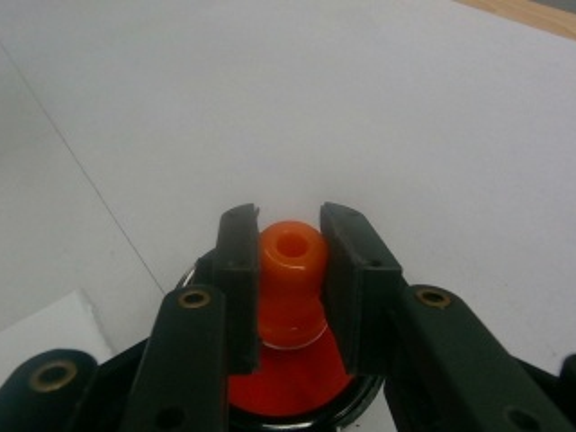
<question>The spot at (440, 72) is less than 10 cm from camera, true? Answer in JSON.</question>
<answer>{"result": false}</answer>
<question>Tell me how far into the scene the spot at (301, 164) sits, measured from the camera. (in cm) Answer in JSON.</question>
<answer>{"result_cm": 18.5}</answer>
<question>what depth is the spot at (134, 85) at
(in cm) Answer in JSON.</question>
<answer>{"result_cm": 22.7}</answer>
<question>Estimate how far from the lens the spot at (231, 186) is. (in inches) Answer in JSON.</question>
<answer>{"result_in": 6.9}</answer>
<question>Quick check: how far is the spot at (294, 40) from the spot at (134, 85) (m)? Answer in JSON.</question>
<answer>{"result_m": 0.111}</answer>
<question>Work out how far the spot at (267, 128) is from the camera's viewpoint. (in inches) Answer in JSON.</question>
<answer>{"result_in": 8.0}</answer>
